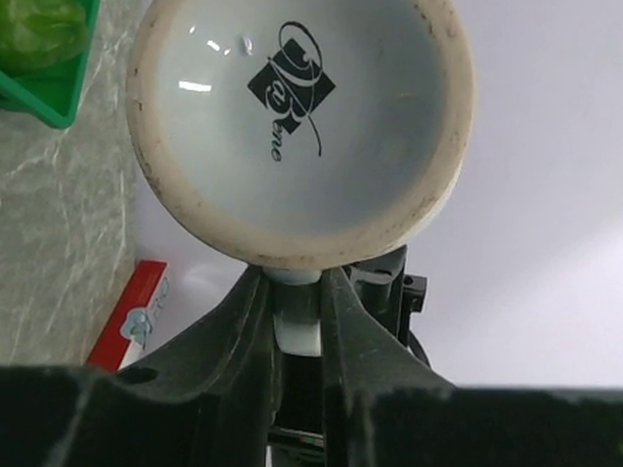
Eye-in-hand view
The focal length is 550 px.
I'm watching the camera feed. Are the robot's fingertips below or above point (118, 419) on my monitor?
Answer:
above
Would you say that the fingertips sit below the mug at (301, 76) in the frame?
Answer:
yep
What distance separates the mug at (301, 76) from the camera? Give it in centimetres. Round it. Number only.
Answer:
11
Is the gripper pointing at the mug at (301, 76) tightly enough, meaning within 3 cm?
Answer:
nope
